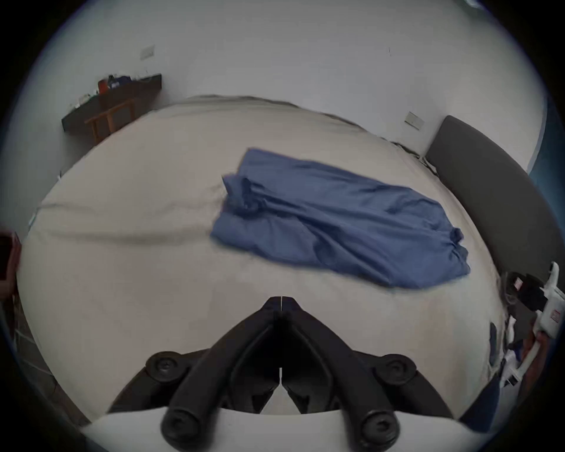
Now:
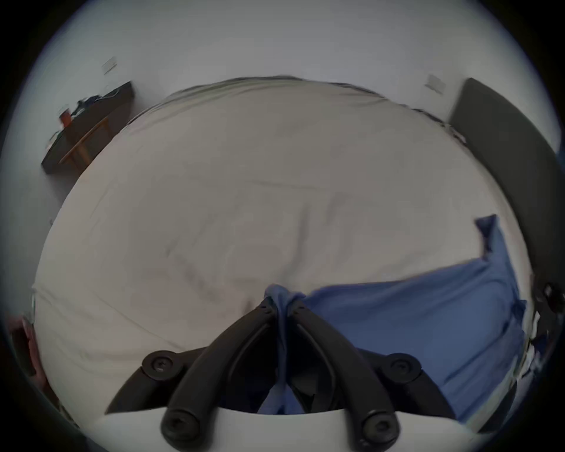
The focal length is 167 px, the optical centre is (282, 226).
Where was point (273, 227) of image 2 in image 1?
[256, 173]
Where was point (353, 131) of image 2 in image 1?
[320, 145]
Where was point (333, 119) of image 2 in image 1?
[309, 137]
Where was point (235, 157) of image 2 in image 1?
[241, 145]
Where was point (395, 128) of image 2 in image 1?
[357, 148]
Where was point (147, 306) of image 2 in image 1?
[177, 194]
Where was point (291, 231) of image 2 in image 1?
[265, 176]
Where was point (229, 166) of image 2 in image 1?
[237, 149]
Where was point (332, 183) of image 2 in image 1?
[293, 164]
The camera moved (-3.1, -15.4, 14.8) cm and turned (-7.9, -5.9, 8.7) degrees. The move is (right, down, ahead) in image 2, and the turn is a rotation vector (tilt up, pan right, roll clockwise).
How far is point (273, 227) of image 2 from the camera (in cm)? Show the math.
Same point in image 1: (256, 173)
Lens distortion: small
With the camera's turn undone = (256, 173) rotated by (7.9, 5.9, -8.7) degrees = (263, 151)
Disparity in y = 151 - 227 = -76 px
Pixels from centre = 151 - 226 = -75 px
Depth = (focal length * move down - pixels from centre * move ahead) / disparity = (167 * (-15.4) - (-75) * 14.8) / (-76) = (-2571.8 - (-1110)) / (-76) = -1461.8 / (-76) = 19.2 cm
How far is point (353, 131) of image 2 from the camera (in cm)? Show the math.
Same point in image 1: (320, 145)
Lens distortion: too large to triangulate
Depth ~ 33.1 cm
